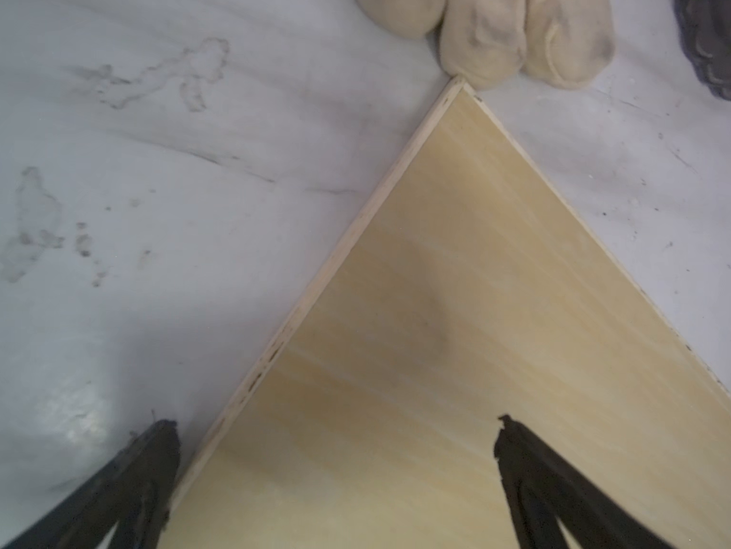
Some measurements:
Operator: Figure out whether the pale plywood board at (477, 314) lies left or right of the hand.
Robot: It's right for the pale plywood board at (477, 314).
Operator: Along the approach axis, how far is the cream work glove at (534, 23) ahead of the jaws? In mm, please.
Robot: 79 millimeters in the pointing direction.
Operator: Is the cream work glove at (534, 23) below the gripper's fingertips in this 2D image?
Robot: No.
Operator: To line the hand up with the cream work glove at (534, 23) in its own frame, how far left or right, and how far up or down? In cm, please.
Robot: Move the gripper 7.0 centimeters to the right and 10.6 centimeters up.
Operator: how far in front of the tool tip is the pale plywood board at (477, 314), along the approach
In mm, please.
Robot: 43 millimeters from the fingertips.
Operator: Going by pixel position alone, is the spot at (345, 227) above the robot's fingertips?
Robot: Yes.
